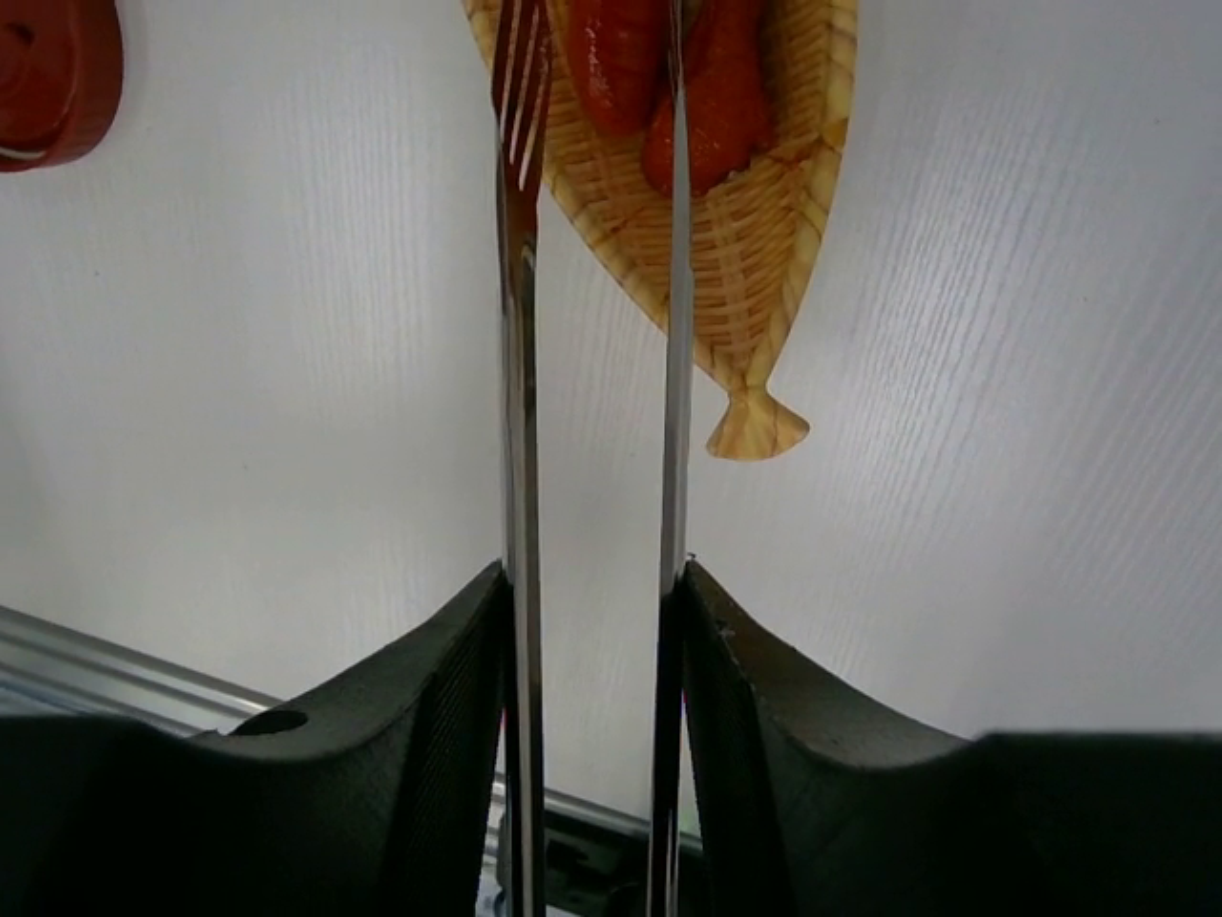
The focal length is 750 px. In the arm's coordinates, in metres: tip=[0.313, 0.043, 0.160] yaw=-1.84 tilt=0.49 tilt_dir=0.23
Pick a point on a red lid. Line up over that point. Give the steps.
Red lid: at (62, 46)
Where the gripper would land: (687, 367)
Gap right in the image ≈ -0.243 m
Gap up in the image ≈ 0.100 m
Image right, in the arm's axes = (cos(yaw), sin(yaw)) = (cos(-1.84), sin(-1.84)) = (-0.266, -0.964)
Image up, in the arm's axes = (-sin(yaw), cos(yaw)) = (0.964, -0.266)
Move = gap right × image right + gap up × image up = -0.243 × (-0.266, -0.964) + 0.100 × (0.964, -0.266) = (0.161, 0.208) m
New position = tip + move = (0.313, 0.043) + (0.161, 0.208) = (0.474, 0.251) m
Length of the move = √(0.161² + 0.208²) = 0.263 m
Lined up already (within 0.02 m)? 0.263 ≥ 0.02, so no
